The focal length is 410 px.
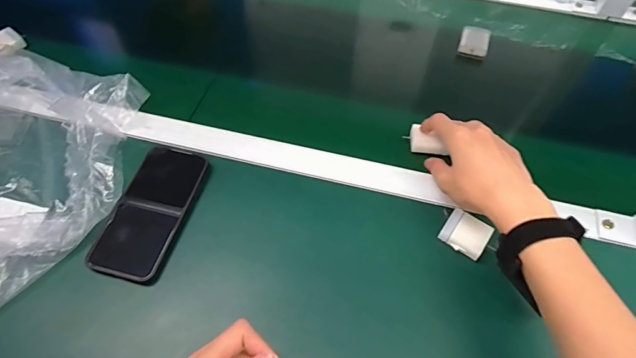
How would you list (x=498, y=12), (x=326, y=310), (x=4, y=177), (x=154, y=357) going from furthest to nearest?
(x=498, y=12), (x=4, y=177), (x=326, y=310), (x=154, y=357)

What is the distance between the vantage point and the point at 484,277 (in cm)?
43.6

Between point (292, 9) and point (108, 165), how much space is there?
1.408 meters

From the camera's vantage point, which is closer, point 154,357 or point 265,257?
point 154,357

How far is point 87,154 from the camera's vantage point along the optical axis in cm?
50.2

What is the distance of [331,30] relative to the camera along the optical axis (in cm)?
176.2

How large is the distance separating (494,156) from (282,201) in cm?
23.2

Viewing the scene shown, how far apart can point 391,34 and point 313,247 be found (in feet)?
4.965

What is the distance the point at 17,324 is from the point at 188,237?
180 mm

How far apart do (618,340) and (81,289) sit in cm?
47.0

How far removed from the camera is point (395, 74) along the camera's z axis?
1.868 m

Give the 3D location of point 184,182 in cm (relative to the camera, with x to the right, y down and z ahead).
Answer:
(-15.9, 0.4, 49.4)

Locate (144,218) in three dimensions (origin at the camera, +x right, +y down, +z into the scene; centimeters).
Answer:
(-19.4, 4.4, 46.2)

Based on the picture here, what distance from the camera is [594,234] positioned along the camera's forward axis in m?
0.469

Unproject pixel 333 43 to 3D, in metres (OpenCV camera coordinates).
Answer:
(0.067, -0.589, 1.803)

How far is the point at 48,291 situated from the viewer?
42.5 centimetres

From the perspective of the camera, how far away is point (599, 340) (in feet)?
0.929

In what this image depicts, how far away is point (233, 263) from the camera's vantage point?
449 millimetres

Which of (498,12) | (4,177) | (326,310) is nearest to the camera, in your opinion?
(326,310)

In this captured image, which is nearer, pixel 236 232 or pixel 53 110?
pixel 236 232

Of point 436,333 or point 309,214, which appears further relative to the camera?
point 309,214

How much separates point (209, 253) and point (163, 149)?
0.490 ft

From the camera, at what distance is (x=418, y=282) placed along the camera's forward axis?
17.59 inches
